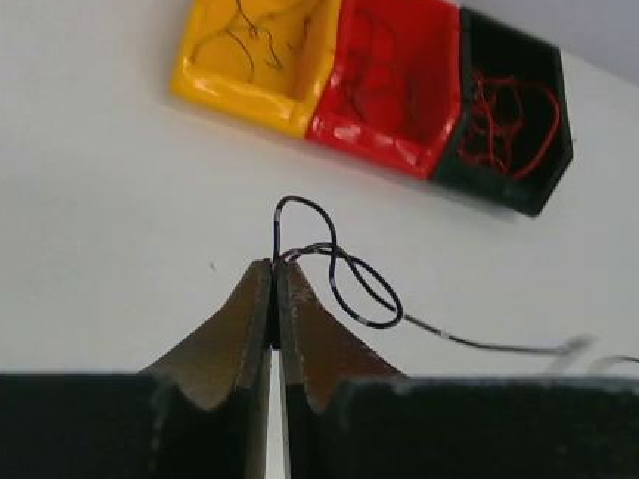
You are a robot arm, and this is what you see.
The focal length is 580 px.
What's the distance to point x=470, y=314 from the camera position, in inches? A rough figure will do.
20 inches.

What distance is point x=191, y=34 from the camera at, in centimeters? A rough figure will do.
44 centimeters.

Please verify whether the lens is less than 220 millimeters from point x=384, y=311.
No.

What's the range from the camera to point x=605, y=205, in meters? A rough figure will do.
0.64 meters.

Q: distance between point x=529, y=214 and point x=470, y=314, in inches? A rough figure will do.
5 inches.

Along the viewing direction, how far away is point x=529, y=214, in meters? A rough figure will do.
0.56 meters.

